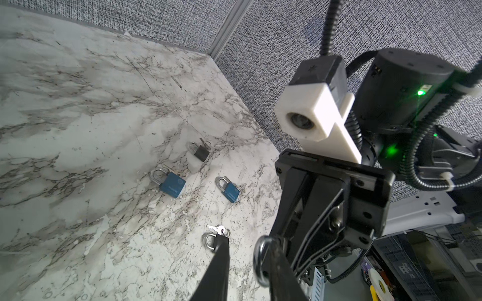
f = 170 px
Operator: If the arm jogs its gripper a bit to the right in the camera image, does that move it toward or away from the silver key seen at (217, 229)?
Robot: Away from
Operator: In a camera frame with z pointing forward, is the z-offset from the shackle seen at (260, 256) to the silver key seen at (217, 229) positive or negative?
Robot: Positive
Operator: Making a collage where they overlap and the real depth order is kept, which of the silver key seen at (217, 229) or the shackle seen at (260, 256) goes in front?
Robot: The shackle
